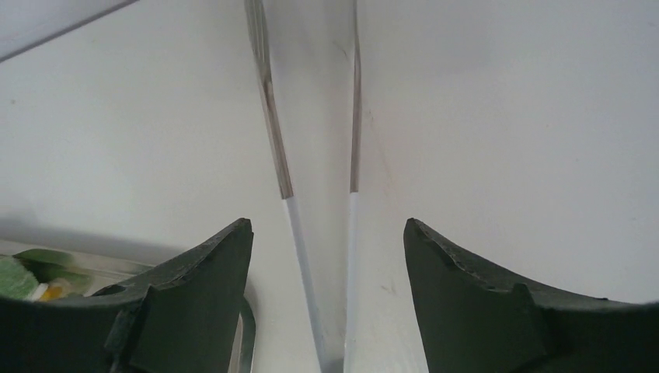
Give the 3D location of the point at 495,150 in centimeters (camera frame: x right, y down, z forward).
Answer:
(11.0, -2.5, 22.5)

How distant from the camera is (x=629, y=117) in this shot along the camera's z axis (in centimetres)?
21.7

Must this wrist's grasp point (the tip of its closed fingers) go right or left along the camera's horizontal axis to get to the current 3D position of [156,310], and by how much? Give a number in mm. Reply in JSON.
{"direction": "left", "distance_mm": 33}

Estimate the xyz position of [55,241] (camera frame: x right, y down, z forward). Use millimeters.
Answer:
(-213, 42, 255)

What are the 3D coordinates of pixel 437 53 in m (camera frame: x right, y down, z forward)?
(0.071, -0.091, 0.226)

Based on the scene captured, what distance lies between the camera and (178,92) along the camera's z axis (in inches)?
9.60

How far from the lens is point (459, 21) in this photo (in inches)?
8.84

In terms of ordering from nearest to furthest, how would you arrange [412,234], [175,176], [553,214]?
[412,234] < [553,214] < [175,176]

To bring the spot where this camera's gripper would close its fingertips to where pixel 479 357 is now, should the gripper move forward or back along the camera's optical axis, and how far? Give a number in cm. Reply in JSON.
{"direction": "back", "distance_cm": 7.5}

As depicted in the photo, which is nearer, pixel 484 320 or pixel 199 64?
pixel 484 320

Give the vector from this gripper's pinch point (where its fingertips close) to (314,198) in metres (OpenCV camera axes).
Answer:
(-0.011, -0.009, 0.087)

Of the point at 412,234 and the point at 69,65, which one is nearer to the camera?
the point at 412,234

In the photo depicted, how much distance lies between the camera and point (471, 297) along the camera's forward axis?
7.9 cm

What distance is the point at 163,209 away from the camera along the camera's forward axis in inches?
9.75

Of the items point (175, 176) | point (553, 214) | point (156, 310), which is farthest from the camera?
point (175, 176)

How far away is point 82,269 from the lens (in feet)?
0.832

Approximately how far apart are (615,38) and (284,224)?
0.253 meters

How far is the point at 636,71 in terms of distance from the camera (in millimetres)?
216

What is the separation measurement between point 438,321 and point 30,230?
1.015 feet

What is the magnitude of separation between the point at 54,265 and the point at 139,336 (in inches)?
10.25

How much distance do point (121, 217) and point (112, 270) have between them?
4.1cm

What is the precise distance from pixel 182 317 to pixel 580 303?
0.271ft

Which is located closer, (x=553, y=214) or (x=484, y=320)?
(x=484, y=320)

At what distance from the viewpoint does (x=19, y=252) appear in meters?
0.244

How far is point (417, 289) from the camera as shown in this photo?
0.411ft

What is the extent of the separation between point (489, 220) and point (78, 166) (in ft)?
0.996

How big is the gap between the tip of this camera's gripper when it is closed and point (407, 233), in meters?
0.034
